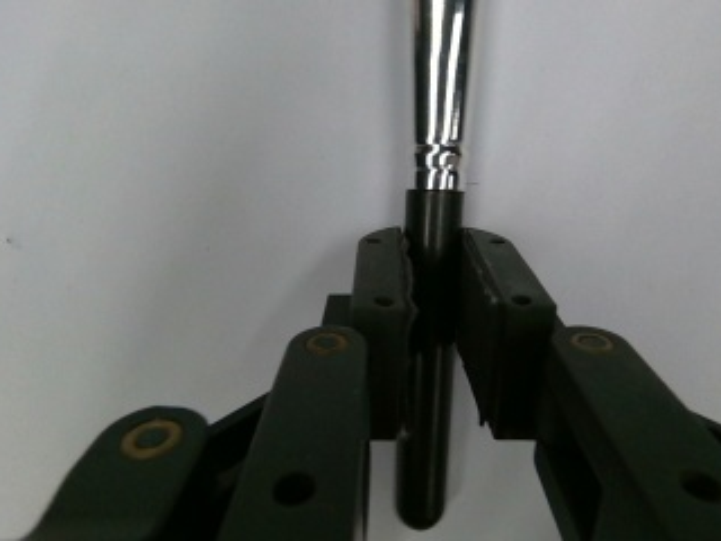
For the log: distance between the point at x=37, y=481 and the point at x=271, y=145, in inches? Roughly is fine.

It's about 4 in.

Checking: how far is the point at x=131, y=305 from my camera right now, in inches? Roughly is fine.

4 in, roughly.

Does the point at x=165, y=140 sit beyond the 7 in mark from the camera? Answer yes or no.

No

Which has the lower depth value, the point at x=582, y=519 or the point at x=271, y=145?

It looks like the point at x=582, y=519 is nearer.

What is the distance between the camera and the point at x=350, y=80, in inches? Roughly is fine.

Approximately 4 in.

